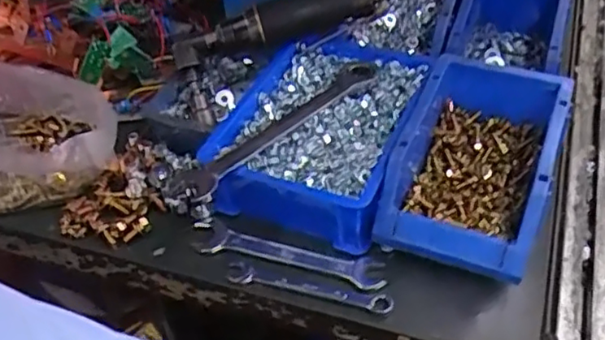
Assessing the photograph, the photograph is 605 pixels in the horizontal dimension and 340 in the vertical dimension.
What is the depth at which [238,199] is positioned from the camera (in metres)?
0.536

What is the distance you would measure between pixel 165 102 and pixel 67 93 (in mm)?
91

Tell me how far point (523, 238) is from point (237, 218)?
0.741 ft

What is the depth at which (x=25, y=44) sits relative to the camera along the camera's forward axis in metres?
0.653

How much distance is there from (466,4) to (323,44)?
0.472 ft

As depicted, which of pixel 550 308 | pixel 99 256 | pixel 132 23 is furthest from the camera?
pixel 132 23

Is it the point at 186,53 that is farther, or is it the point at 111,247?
the point at 186,53

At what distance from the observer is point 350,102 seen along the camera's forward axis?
22.02 inches

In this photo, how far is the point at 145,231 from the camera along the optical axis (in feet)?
1.745

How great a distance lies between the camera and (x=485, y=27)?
674mm

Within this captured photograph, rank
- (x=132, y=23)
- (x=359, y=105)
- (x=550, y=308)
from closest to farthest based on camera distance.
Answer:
(x=550, y=308) < (x=359, y=105) < (x=132, y=23)

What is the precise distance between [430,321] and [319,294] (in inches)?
3.30

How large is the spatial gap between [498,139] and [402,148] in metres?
0.121

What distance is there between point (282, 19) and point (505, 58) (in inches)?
9.17

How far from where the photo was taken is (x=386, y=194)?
474 millimetres

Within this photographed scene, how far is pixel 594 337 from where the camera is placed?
455 mm

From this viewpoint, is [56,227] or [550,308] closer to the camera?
[550,308]

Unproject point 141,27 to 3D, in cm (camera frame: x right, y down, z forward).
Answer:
(-17.5, -15.6, 69.5)

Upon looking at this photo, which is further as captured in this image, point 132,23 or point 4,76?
point 132,23

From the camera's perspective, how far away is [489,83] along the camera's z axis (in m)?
0.562

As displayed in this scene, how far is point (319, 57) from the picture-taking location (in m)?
0.601

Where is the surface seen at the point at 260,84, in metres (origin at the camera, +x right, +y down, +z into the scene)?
(-0.038, -0.077, 0.577)

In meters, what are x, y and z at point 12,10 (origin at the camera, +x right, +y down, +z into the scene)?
(-0.317, -0.174, 0.701)
